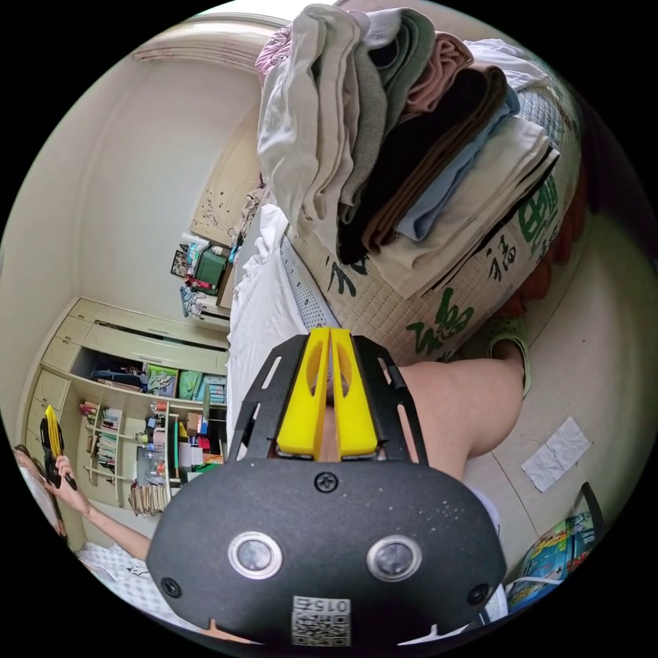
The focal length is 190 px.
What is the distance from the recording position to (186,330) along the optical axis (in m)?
2.401

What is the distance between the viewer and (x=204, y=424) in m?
1.780

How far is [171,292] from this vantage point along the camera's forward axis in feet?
6.992

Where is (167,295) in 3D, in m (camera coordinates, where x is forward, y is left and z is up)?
(2.137, 2.247, 0.515)

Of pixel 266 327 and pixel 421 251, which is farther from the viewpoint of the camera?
pixel 266 327

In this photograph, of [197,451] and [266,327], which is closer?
[266,327]

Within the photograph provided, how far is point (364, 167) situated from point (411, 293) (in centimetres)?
14.9

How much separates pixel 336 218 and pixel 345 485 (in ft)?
0.749

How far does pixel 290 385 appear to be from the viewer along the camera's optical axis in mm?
80

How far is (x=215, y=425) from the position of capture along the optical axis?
1.798 meters

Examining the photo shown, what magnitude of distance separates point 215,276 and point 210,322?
57.0 cm

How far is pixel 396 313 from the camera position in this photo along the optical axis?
0.236 meters

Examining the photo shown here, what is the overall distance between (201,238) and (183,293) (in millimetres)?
701

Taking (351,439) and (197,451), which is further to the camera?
(197,451)

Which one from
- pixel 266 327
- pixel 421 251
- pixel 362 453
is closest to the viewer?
pixel 362 453

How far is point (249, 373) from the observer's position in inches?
19.35

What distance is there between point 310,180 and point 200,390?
267.2 cm

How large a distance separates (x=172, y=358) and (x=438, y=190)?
9.538 feet

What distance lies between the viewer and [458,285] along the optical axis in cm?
21.6

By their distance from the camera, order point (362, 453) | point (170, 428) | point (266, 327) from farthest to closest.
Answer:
1. point (170, 428)
2. point (266, 327)
3. point (362, 453)

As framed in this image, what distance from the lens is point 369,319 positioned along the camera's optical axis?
0.249m

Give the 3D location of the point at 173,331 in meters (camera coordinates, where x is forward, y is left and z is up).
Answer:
(2.267, 2.229, 0.015)

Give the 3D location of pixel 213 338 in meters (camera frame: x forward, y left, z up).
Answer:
(2.613, 1.710, -0.087)
